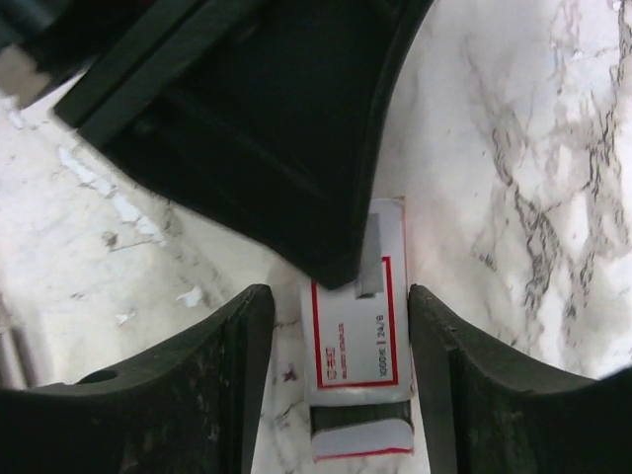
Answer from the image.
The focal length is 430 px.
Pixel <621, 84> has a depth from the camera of 5.8 inches.
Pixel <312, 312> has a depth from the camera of 5.7 inches.
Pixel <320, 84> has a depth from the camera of 3.5 inches.
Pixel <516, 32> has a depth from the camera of 6.0 inches.
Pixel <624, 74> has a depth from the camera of 5.8 inches.
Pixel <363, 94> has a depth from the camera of 3.5 inches.
